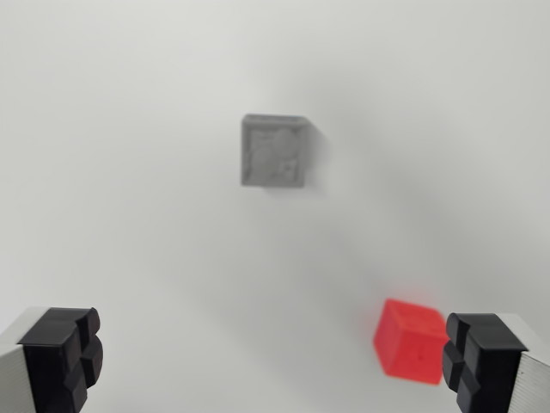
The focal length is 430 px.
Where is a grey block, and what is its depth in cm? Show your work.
Pixel: (273, 139)
Opposite edges: (241, 151), (306, 151)
Apparent size = 306 - 241 = 65 px
Actual size ~ 5.3 cm
Depth = focal length * actual size / apparent size = 430 * 5.3 / 65 = 35.1 cm
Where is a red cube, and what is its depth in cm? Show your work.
Pixel: (411, 337)
Opposite edges: (403, 378), (418, 305)
Apparent size = sqrt((418 - 403)**2 + (378 - 305)**2) = 75 px
Actual size ~ 7.2 cm
Depth = focal length * actual size / apparent size = 430 * 7.2 / 75 = 41.3 cm
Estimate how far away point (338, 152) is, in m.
0.408
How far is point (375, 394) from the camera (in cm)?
48.2
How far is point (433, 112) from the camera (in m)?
0.398
